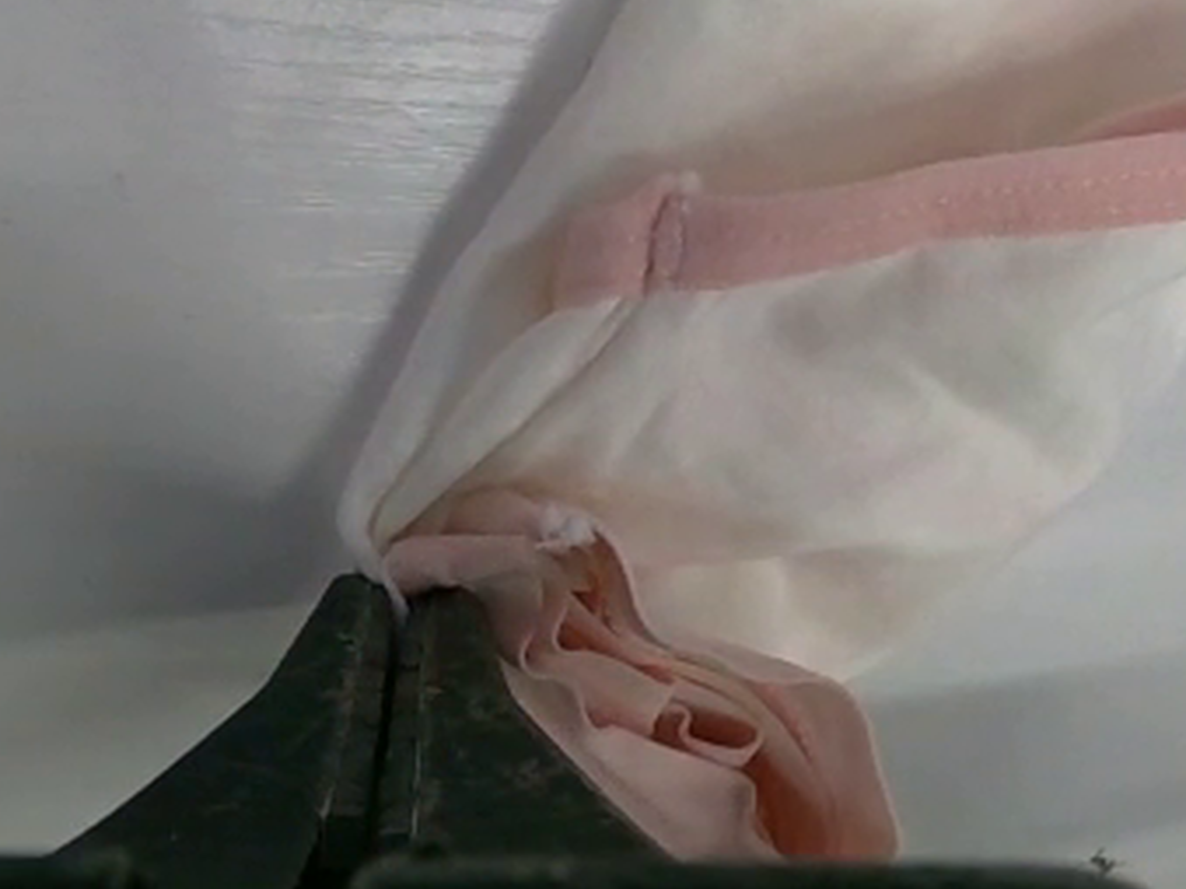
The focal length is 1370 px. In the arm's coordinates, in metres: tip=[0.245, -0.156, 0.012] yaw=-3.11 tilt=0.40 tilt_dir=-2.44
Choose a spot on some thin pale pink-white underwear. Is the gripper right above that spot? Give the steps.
Thin pale pink-white underwear: pixel (904, 190)
Going straight down, the gripper lands at: (387, 565)
Gap right in the image: about 0.045 m
Gap up in the image: about 0.047 m
Image right, in the arm's axes = (cos(yaw), sin(yaw)) = (cos(-3.11), sin(-3.11)) = (-1.000, -0.032)
Image up, in the arm's axes = (-sin(yaw), cos(yaw)) = (0.032, -1.000)
Move = gap right * image right + gap up * image up = 0.045 * (-1.000, -0.032) + 0.047 * (0.032, -1.000) = (-0.043, -0.048) m
Target = tip + move = (0.245, -0.156) + (-0.043, -0.048) = (0.202, -0.204) m
Length of the move = sqrt((-0.043)^2 + (-0.048)^2) = 0.064 m
Lined up (within 0.02 m)? 0.064 >= 0.02, so no
